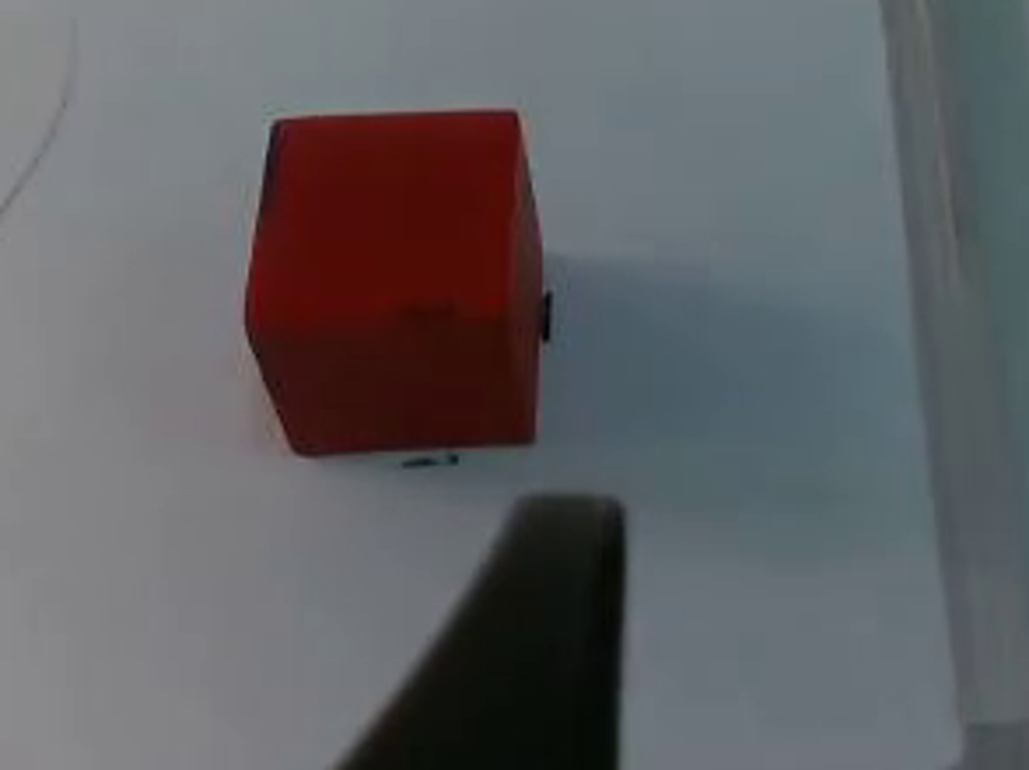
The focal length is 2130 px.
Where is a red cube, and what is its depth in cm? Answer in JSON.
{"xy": [397, 243], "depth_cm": 39.3}
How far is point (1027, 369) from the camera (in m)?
0.439
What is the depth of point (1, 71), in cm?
50.2
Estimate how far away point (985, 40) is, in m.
0.498
